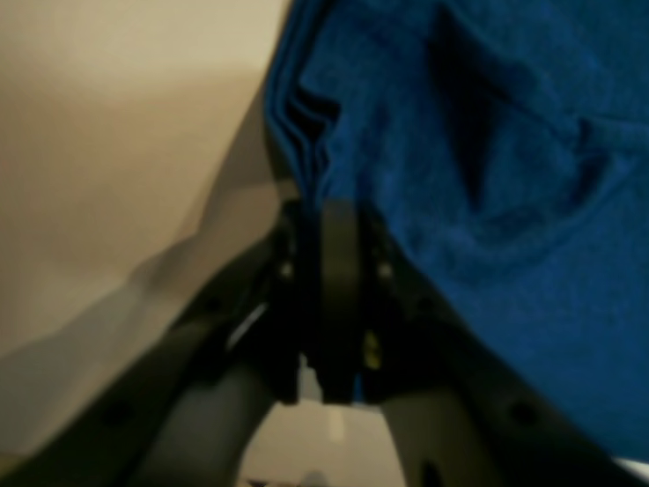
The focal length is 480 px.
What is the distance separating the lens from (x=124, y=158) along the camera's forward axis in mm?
135

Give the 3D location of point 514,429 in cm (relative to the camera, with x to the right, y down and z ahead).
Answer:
(2.4, 2.3, 5.9)

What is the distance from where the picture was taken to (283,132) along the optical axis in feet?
0.458

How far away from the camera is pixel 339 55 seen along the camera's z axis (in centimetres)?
14.2

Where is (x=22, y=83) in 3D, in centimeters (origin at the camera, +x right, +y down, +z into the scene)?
(-8.1, -4.3, 12.8)

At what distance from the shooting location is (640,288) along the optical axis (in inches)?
6.64

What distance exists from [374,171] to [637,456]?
0.144 m

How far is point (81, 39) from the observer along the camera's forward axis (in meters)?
0.131

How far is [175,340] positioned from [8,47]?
105 mm

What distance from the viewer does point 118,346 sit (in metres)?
0.135

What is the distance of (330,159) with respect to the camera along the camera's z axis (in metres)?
0.137

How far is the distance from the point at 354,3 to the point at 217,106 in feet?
0.169

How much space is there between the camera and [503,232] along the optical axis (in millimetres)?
152

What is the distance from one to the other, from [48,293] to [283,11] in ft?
0.346

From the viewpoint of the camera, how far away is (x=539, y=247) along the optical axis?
0.508 ft

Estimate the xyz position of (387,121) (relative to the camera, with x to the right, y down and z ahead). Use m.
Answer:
(0.019, -0.036, 0.143)

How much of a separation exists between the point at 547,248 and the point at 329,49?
94 millimetres

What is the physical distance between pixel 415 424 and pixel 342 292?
0.028 meters
